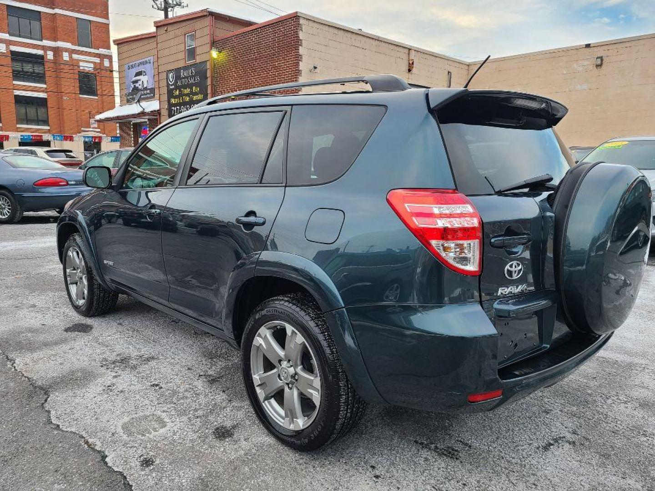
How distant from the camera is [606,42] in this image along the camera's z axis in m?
15.8

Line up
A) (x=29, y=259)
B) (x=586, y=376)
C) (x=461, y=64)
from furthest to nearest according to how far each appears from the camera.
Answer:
(x=461, y=64), (x=29, y=259), (x=586, y=376)

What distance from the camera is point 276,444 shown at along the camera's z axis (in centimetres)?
239

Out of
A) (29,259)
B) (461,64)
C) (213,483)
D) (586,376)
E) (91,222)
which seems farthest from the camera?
(461,64)

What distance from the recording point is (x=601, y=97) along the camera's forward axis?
16.2 m

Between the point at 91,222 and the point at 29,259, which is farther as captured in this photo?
the point at 29,259

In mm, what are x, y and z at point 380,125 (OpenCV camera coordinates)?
(231, -528, 2111)

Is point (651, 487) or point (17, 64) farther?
point (17, 64)

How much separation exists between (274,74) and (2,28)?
40164mm

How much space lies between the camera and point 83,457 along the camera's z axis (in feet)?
7.39

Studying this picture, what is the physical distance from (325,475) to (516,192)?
1.53 m

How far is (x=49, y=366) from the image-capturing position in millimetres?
3223

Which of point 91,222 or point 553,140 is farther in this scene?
point 91,222

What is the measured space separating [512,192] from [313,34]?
42.3ft

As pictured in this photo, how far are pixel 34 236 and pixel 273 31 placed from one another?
29.3 ft

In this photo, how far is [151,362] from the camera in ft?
10.9

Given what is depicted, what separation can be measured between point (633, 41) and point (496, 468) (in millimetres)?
17585

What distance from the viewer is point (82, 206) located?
411cm

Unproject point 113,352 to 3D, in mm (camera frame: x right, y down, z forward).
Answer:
(-1564, 778, 3496)

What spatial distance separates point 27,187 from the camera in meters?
9.92

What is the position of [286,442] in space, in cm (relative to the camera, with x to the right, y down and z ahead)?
(-20, 96, 233)

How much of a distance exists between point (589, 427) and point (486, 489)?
89 centimetres

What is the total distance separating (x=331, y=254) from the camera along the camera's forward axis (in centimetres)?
203
